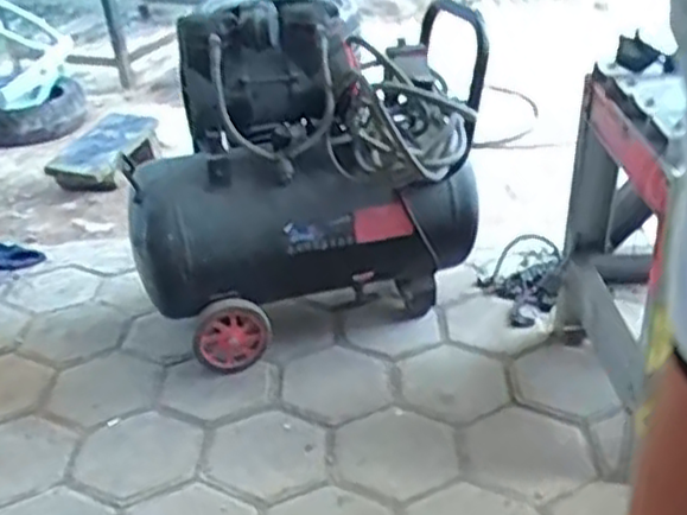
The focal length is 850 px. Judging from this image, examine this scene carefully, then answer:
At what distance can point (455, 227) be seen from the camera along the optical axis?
1.666 m

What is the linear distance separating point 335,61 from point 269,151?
197 mm

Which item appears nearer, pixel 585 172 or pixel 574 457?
pixel 574 457

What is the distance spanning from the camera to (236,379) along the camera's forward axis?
1491mm

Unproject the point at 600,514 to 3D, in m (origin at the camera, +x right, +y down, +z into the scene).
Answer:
(0.369, 0.368, 1.210)

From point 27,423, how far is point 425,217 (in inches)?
31.07

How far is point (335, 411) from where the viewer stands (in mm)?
1421

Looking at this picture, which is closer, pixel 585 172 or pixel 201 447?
pixel 201 447

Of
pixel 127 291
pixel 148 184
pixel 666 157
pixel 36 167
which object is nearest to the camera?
pixel 666 157

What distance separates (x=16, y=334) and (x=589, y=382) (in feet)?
3.605

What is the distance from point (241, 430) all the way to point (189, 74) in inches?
23.53

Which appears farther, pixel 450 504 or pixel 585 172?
pixel 585 172

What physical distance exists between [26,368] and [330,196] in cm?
64.8

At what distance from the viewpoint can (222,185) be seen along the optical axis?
57.81 inches

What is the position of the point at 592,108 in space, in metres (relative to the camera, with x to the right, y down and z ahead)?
(0.391, -0.234, 1.346)

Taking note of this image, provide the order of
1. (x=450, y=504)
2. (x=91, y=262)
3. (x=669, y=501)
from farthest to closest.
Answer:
(x=91, y=262), (x=450, y=504), (x=669, y=501)

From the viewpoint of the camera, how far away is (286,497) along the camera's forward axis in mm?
1270

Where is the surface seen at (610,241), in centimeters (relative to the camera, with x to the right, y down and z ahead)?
(47.0, -2.8, 150.1)

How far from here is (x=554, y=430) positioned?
1.364m

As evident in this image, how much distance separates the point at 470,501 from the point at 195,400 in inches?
20.00

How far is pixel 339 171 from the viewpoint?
60.15 inches

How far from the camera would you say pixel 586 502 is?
1.230 meters

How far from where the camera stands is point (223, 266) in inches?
57.61
